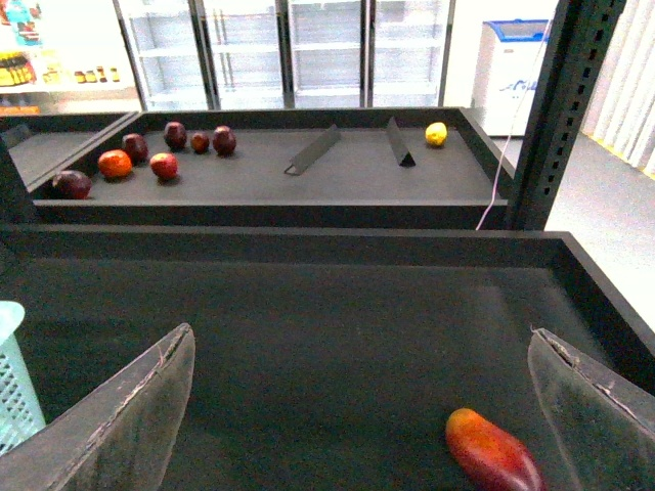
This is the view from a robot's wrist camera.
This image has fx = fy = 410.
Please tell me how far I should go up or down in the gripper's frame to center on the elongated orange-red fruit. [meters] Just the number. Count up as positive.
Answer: -0.341
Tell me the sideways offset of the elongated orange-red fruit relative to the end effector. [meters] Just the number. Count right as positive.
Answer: +0.173
